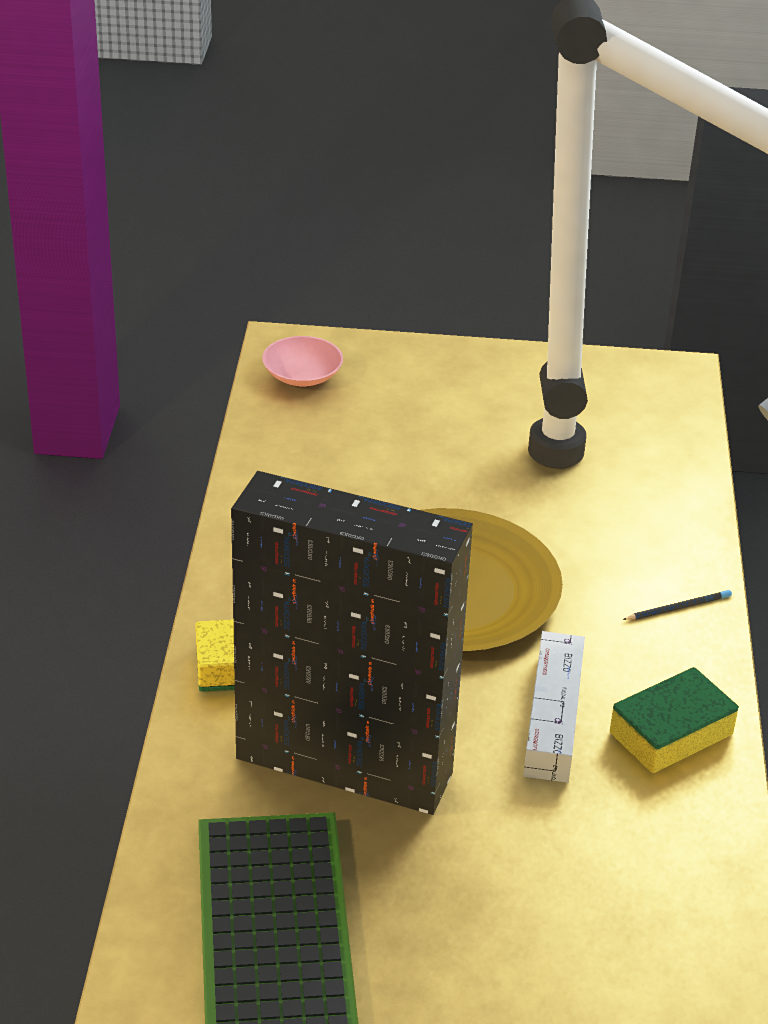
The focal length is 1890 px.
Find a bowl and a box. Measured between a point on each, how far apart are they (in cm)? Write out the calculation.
Bowl: at (302, 360), depth ~ 242.5 cm
Box: at (554, 707), depth ~ 188.8 cm
Difference across the image ~ 47.6 cm
Depth difference = 242.5 - 188.8 = 53.7 cm
Straight-line distance = sqrt(difference across the image**2 + depth difference**2) = sqrt(47.6**2 + 53.7**2) = 71.8 cm
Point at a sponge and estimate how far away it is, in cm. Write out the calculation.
Location: (673, 719)
Edges: (622, 744), (724, 693)
Span in the image = sqrt((724 - 622)**2 + (744 - 693)**2) = 114 px
Real span ~ 11.7 cm
Depth = focal length * real span / span in the image = 1890 * 11.7 / 114 = 194.0 cm
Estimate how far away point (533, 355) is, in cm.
246.0
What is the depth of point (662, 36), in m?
4.203
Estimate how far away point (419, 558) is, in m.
1.634
